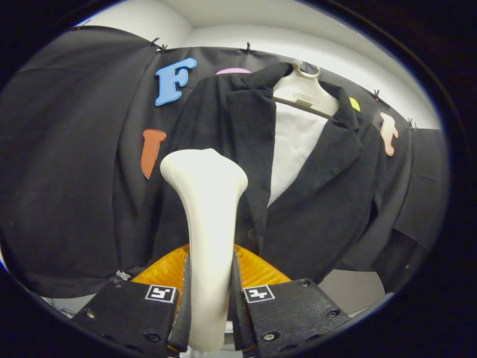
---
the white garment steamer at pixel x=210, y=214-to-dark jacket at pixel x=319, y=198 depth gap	3.6 in
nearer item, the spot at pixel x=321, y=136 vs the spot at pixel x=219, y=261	the spot at pixel x=219, y=261
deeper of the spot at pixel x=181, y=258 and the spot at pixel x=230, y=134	the spot at pixel x=230, y=134
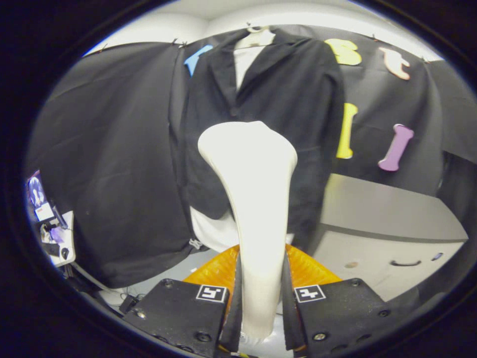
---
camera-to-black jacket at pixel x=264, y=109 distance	12.0 in
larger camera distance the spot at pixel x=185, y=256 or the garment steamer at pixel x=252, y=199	the spot at pixel x=185, y=256
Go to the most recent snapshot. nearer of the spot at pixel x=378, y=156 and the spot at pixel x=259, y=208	the spot at pixel x=259, y=208
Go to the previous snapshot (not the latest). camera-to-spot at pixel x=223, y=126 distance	8.8 in
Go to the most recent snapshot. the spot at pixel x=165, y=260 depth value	43.7 in
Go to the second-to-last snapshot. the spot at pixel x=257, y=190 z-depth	8.3 in
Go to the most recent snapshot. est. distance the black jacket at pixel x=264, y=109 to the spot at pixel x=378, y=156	27.9 in
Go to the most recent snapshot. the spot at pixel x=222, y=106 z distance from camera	13.0 in
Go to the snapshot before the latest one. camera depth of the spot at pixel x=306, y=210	8.2 in
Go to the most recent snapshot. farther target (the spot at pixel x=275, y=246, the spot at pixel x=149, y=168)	the spot at pixel x=149, y=168
